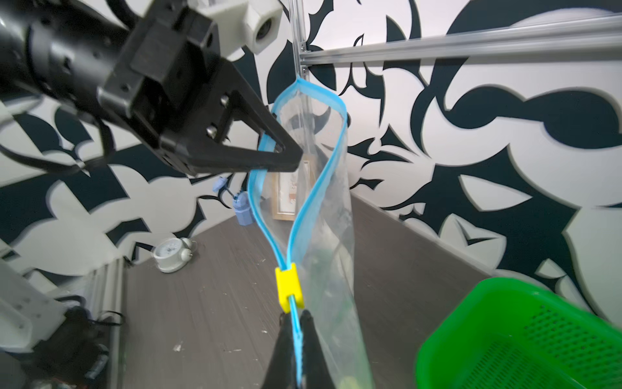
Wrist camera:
Which is the far one, point (84, 90) or point (441, 256)?
Answer:
point (441, 256)
Am I right that point (554, 236) is closer to the camera than point (435, 252), or not?
Answer:
Yep
Point (435, 252) is how far from point (441, 256) in m? Leave out the unit.
Answer:
0.014
Point (400, 178) and point (274, 357): which one is nearer to the camera?
Answer:
point (274, 357)
Between point (84, 90) and point (274, 357), how far is it in m? Leave out the unit.
Answer:
0.161
depth of point (397, 88)
(in m) Leave out the unit.
Answer:
0.516
